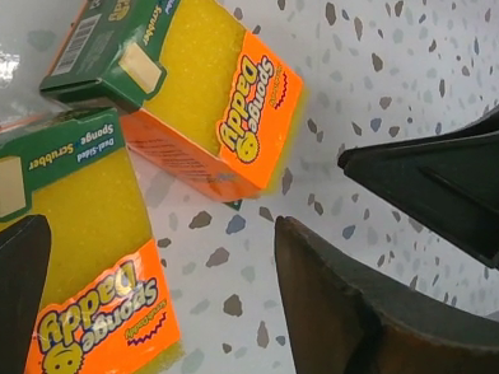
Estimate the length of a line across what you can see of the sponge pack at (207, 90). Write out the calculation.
Real span ~ 13.2 cm
Endpoints: (82, 11), (288, 141)
Span in pixels = sqrt((288 - 82)**2 + (141 - 11)**2) = 244 px
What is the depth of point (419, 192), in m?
0.249
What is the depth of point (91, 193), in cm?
20.4
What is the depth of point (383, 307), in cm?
8.0
